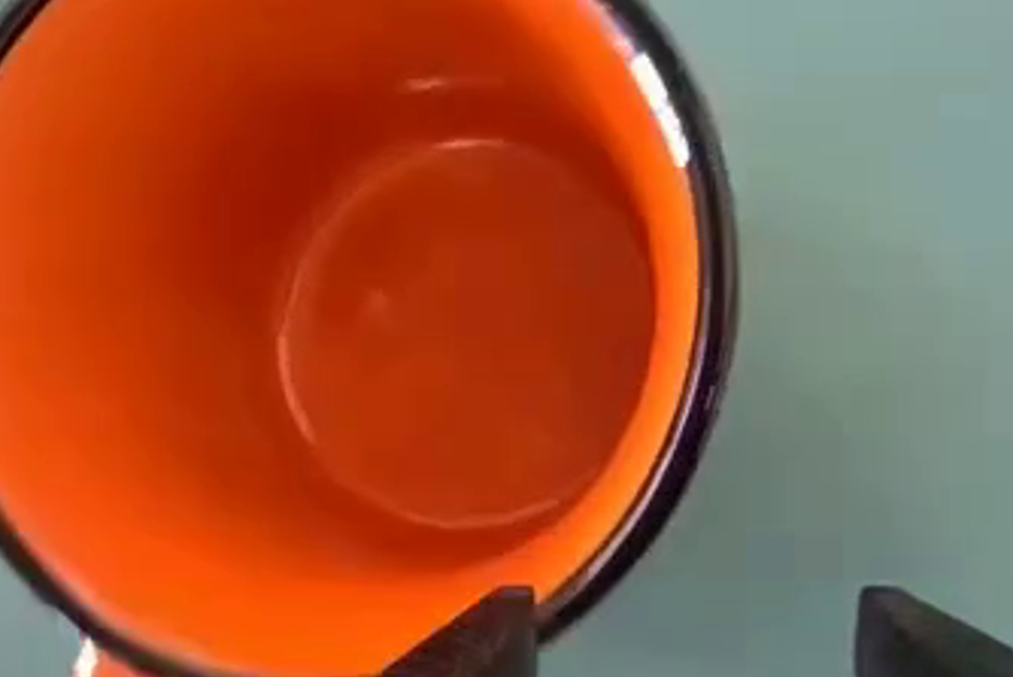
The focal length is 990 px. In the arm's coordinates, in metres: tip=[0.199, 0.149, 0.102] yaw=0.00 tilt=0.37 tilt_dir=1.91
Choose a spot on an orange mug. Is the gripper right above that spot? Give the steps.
Orange mug: pixel (380, 341)
Spot straight below the gripper: (720, 542)
Offset right in the image ≈ -0.061 m
Offset up in the image ≈ 0.040 m
Image right, in the arm's axes = (cos(yaw), sin(yaw)) = (cos(0.00), sin(0.00)) = (1.000, 0.000)
Image up, in the arm's axes = (-sin(yaw), cos(yaw)) = (0.000, 1.000)
Move = offset right × image right + offset up × image up = -0.061 × (1.000, 0.000) + 0.040 × (0.000, 1.000) = (-0.061, 0.040) m
Goal = tip + move = (0.199, 0.149) + (-0.061, 0.040) = (0.138, 0.189) m
Length of the move = √((-0.061)² + 0.040²) = 0.073 m
Lined up (within 0.02 m)? 0.073 ≥ 0.02, so no
